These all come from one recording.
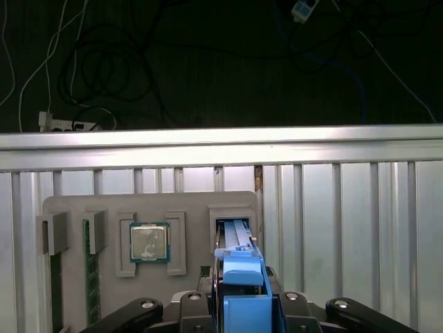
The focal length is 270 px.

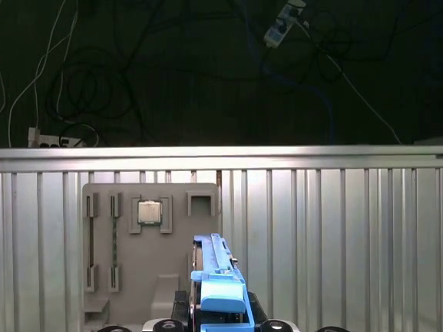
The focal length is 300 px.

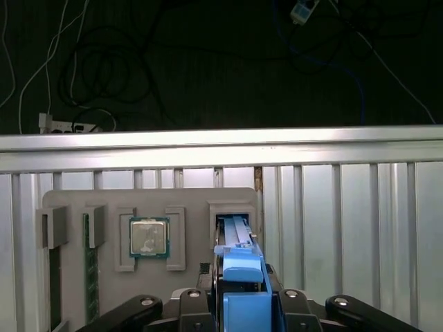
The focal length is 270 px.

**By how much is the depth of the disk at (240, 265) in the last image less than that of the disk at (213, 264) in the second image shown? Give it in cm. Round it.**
4 cm

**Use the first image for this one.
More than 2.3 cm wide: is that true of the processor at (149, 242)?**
yes

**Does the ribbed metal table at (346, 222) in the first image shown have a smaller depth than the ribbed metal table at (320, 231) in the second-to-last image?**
yes

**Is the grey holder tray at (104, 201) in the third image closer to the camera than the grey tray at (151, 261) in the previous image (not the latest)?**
yes

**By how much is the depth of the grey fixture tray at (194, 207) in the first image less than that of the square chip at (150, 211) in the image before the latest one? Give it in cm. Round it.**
19 cm

